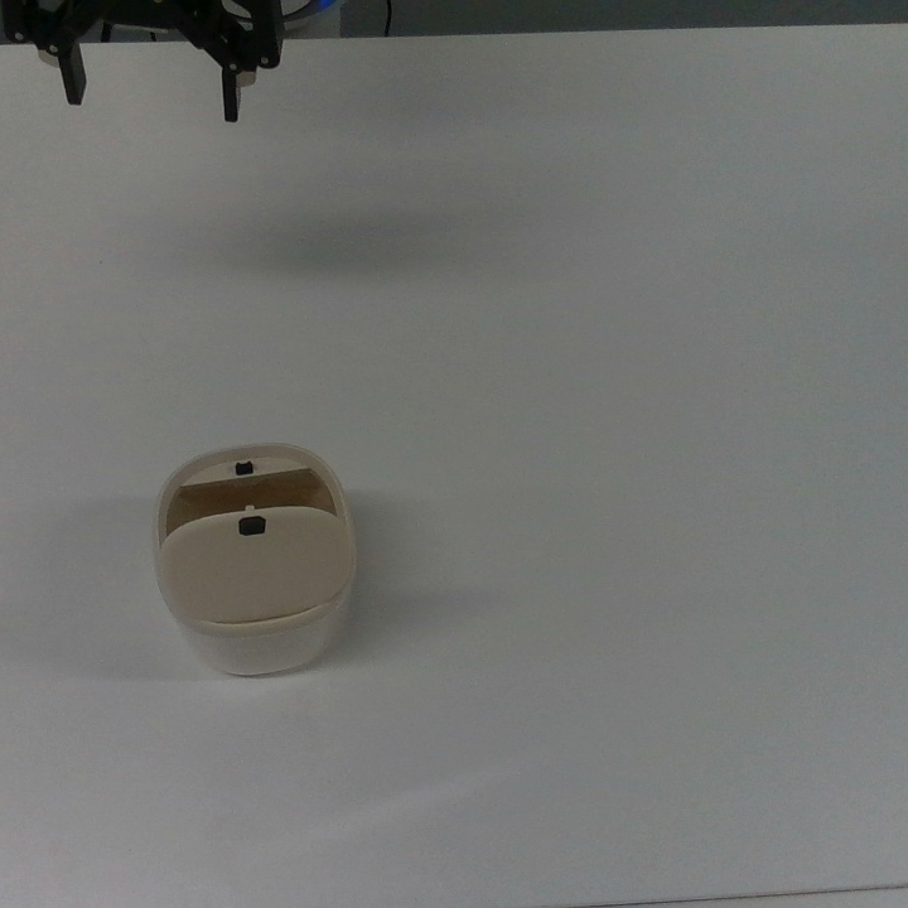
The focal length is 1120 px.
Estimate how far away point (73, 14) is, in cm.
60.1
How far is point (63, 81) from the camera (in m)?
0.650
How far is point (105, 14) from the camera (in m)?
0.606
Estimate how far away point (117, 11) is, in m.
0.604
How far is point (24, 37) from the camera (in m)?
0.623
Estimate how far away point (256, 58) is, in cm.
62.3
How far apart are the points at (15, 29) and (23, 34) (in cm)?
0.5
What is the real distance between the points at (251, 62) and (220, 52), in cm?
2.0
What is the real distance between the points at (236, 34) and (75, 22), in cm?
8.8
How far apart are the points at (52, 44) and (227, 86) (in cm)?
9.9
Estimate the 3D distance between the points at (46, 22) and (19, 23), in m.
0.017
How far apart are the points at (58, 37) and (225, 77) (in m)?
0.093
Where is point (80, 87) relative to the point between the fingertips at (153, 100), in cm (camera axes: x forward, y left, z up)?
-0.7, 4.2, 0.5
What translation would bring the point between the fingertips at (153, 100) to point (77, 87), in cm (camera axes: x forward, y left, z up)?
-1.1, 4.2, 0.4
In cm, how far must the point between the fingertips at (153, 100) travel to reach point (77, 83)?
4.4
